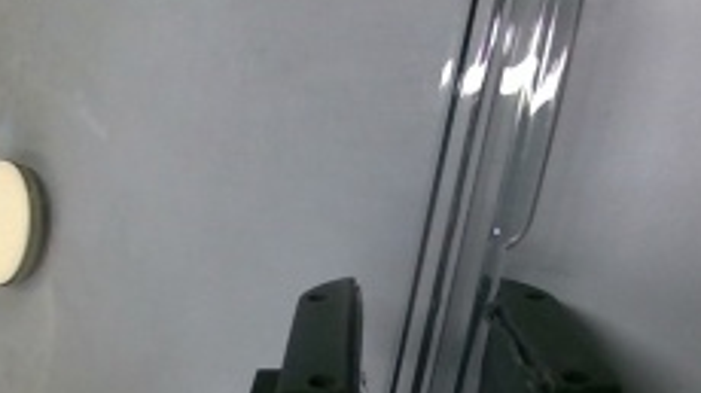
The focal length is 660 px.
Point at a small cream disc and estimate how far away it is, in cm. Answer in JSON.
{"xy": [4, 211], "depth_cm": 17.7}
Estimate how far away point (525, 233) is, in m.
0.099
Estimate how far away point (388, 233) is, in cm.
11.6
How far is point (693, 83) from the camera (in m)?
0.090
